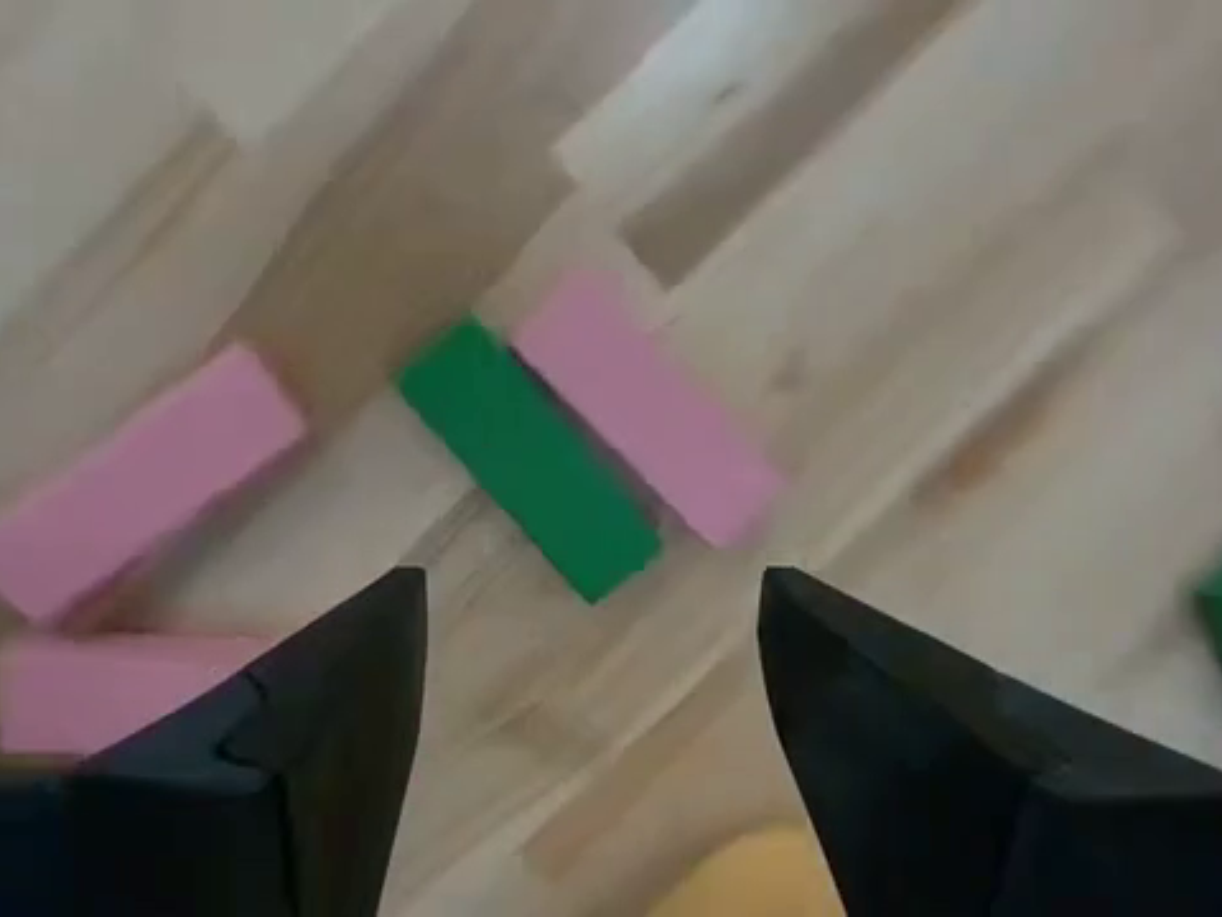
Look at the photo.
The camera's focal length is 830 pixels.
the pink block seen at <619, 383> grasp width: 2.6 cm
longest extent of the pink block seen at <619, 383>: 7.8 cm
